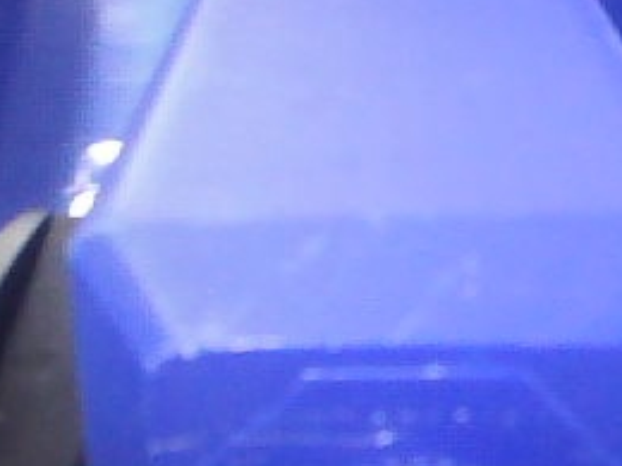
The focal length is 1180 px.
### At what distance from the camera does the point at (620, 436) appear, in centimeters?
7.6 centimeters

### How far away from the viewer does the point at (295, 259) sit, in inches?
3.1 inches

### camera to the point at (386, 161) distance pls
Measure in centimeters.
8.8 centimeters

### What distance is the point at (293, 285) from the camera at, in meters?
0.077 meters

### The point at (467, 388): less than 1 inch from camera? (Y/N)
N

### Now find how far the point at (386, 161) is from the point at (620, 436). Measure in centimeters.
2.6 centimeters

